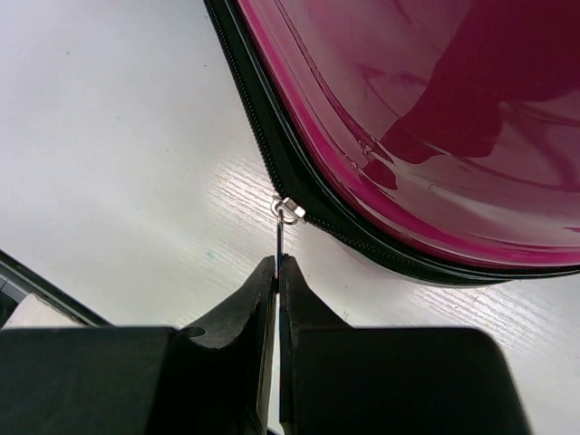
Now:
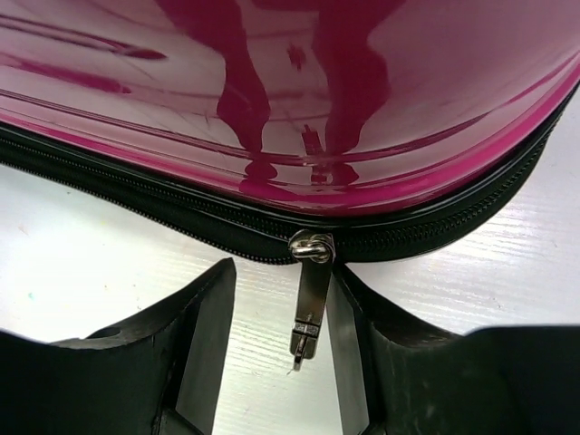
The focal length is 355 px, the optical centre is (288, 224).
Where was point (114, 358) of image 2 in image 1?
on the gripper
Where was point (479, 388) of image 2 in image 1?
on the gripper
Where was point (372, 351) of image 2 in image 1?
on the gripper
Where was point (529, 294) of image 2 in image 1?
out of view
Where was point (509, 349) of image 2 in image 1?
on the gripper
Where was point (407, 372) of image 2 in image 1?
on the gripper
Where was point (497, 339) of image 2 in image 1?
on the gripper
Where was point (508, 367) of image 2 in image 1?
on the gripper
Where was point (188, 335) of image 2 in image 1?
on the gripper
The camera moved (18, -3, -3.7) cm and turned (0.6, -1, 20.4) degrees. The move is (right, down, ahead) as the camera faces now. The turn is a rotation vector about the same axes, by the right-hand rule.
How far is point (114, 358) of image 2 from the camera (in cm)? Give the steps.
Same point in image 1: it moves with the camera, so can't triangulate
Estimated depth: about 5.1 cm
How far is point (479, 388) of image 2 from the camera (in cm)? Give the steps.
Same point in image 1: it moves with the camera, so can't triangulate
Estimated depth: about 3.6 cm
